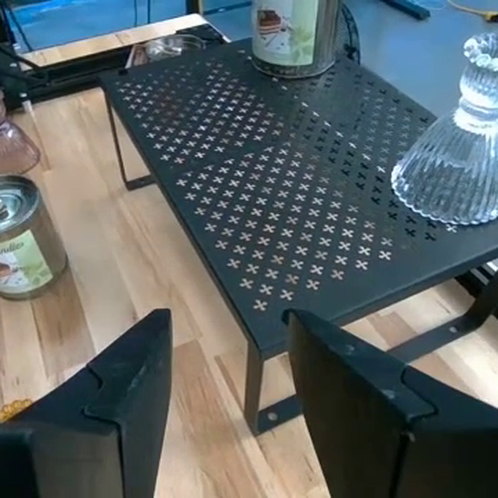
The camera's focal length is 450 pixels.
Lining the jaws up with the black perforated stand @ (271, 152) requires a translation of 4.4 cm to the right and 0.7 cm up.
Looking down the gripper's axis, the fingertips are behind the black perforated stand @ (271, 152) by 23.0 cm.
